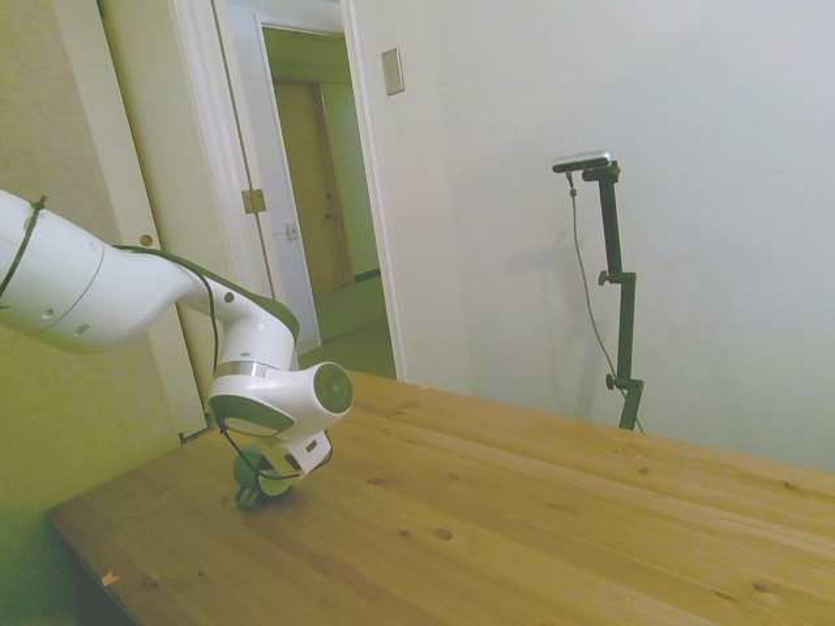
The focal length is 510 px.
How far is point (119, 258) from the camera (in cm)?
49.7
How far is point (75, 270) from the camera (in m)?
0.450
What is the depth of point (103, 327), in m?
0.479
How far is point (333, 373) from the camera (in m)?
0.679
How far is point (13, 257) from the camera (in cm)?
41.5
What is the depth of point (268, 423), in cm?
64.9
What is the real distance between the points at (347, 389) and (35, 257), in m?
0.375
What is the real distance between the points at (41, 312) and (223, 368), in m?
0.235
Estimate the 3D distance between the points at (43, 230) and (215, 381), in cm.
27.4
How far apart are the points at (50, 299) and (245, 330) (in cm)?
25.5
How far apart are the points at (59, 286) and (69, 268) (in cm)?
1.8
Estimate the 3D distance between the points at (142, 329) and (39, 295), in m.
0.100
